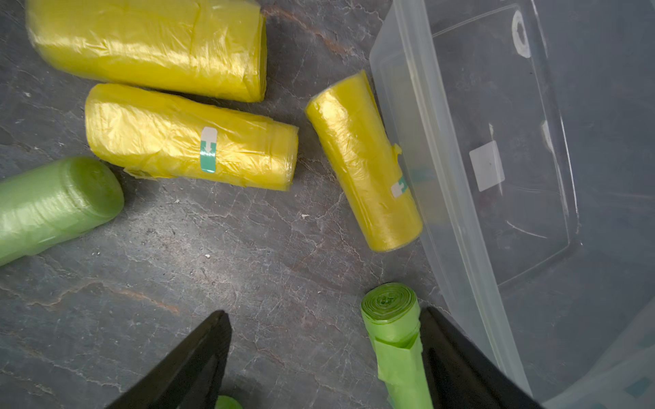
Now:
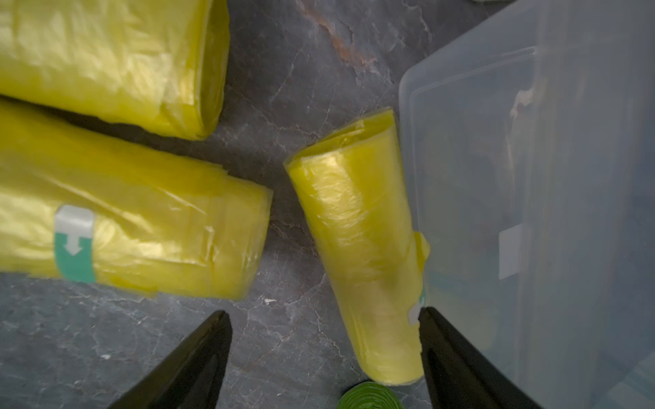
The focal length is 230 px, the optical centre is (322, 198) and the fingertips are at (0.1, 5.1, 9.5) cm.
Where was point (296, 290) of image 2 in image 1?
[322, 207]
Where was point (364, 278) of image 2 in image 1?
[357, 165]
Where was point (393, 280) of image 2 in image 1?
[375, 165]
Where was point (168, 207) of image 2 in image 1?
[248, 127]
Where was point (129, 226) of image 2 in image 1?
[232, 135]
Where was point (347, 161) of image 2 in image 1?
[335, 92]
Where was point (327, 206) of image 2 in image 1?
[328, 121]
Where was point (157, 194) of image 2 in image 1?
[242, 122]
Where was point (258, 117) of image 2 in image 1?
[286, 93]
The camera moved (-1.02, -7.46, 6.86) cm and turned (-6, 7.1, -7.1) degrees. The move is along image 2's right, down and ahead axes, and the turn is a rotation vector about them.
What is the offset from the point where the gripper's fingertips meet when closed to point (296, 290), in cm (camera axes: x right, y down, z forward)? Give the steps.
In image 1: (322, 207)
Lens distortion: small
With the camera's turn undone = (322, 207) rotated by (6, -7.1, 7.1) degrees = (294, 181)
Parallax in y = 181 - 290 = -109 px
Pixels from centre = 181 - 198 = -17 px
Depth = (focal length * move down - pixels from centre * move ahead) / parallax = (230 * (-7.46) - (-17) * 6.86) / (-109) = (-1715.8 - (-116.62)) / (-109) = -1599.18 / (-109) = 14.7 cm
Right of the camera ≈ -1.7 cm
Down from the camera ≈ 5.5 cm
From the fingertips = (right, down, depth) - fingertips = (-1.7, 5.5, 14.7) - (0.1, 5.1, 9.5) = (-1.8, 0.4, 5.2) cm
Would the fingertips close on that exact spot? no
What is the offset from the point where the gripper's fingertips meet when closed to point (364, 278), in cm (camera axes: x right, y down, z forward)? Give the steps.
In image 1: (357, 165)
Lens distortion: small
With the camera's turn undone = (357, 165) rotated by (6, -7.1, 7.1) degrees = (334, 143)
Parallax in y = 143 - 278 = -135 px
Pixels from centre = 143 - 198 = -55 px
Depth = (focal length * move down - pixels from centre * move ahead) / parallax = (230 * (-7.46) - (-55) * 6.86) / (-135) = (-1715.8 - (-377.3)) / (-135) = -1338.5 / (-135) = 9.9 cm
Right of the camera ≈ 1.8 cm
Down from the camera ≈ 3.2 cm
From the fingertips = (right, down, depth) - fingertips = (1.8, 3.2, 9.9) - (0.1, 5.1, 9.5) = (1.7, -1.9, 0.4) cm
Would the fingertips close on that exact spot? maybe
